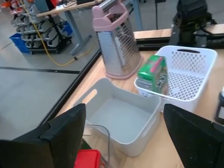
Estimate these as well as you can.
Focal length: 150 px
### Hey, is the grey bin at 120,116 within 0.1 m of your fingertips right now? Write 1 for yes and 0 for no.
0

